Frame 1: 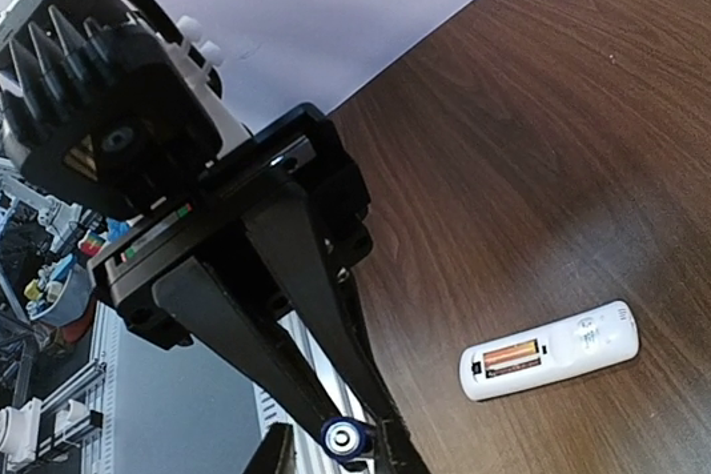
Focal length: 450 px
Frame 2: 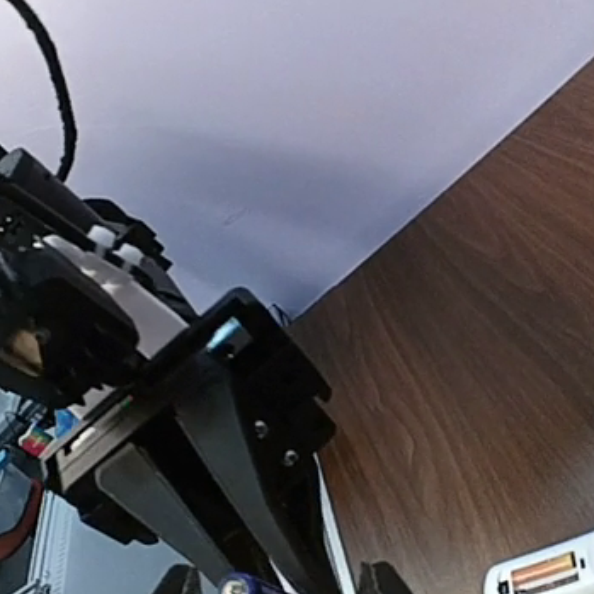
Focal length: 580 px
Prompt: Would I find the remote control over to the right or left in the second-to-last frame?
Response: right

